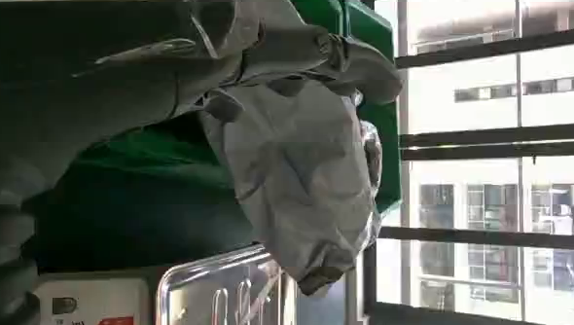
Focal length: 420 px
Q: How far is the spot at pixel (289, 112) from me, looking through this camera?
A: 284 mm
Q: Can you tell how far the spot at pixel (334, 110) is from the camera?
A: 284 mm
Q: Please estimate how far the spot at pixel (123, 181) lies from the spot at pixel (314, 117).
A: 196 mm
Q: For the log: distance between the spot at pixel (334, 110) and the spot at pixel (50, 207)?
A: 229 mm
